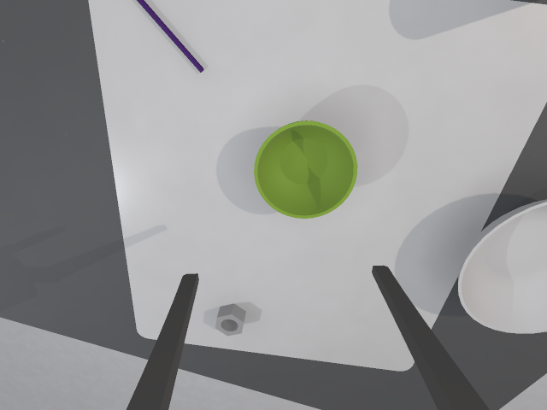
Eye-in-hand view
Question: Could you tell me the side and height adjustment to line the gripper up with the nut, in centimeters?
Answer: 5.2 left and 20.4 down

Question: Could you tell me the side and height adjustment to line the gripper up with the driver bit, in centimeters?
Answer: 7.8 left and 10.1 up

Question: Could you tell me the side and height adjustment to line the gripper up with the bowl at (508, 272), in centimeters?
Answer: 24.3 right and 11.1 down

Question: Could you tell me the side and height adjustment to line the gripper up with point (514, 283), in centimeters?
Answer: 25.2 right and 12.3 down

Question: Could you tell me the side and height adjustment to line the gripper up with point (18, 137), in centimeters?
Answer: 23.7 left and 2.0 up

Question: Could you tell me the side and height adjustment to line the gripper up with point (473, 53), in centimeters?
Answer: 15.1 right and 8.9 up

Question: left or right of the jaws: the bowl at (305, 169)
Answer: right

